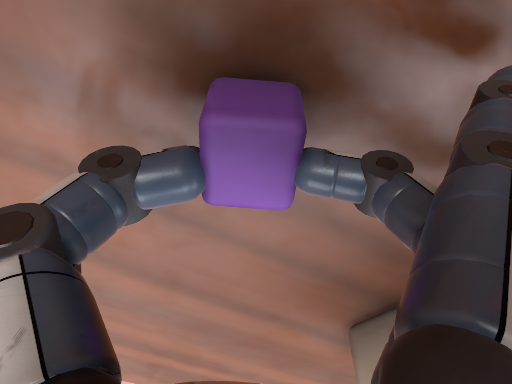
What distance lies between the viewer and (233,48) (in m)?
0.125

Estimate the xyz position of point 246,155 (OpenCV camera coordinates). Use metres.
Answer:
(-0.003, -0.012, 0.110)

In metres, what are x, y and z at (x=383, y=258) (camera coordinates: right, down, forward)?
(0.074, 0.038, 0.200)

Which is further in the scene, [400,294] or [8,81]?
[400,294]

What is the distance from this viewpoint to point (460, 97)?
0.134m

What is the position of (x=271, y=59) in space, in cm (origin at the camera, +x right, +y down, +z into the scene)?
(0.6, -4.8, 12.7)

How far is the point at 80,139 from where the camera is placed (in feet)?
0.501

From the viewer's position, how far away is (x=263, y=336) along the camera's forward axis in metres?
0.267

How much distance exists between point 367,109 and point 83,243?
112 mm

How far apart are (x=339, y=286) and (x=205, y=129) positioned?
155 millimetres

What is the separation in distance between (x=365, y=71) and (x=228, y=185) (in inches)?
2.62

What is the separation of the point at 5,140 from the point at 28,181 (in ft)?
0.078

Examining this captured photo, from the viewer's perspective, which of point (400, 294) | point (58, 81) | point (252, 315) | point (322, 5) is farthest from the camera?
point (252, 315)

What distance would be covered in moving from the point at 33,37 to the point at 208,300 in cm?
17.7

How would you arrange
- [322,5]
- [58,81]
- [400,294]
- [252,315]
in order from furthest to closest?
[252,315] > [400,294] > [58,81] > [322,5]

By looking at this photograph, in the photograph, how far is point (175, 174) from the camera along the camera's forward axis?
11.0cm

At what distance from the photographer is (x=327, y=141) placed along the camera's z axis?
14.9cm

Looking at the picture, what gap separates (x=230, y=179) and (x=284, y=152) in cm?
2.1

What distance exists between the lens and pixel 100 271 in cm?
21.8

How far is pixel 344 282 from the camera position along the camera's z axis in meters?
0.217

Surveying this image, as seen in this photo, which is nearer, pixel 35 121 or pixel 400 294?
pixel 35 121

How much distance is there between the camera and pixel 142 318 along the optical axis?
255 millimetres

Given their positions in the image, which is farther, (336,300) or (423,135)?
(336,300)
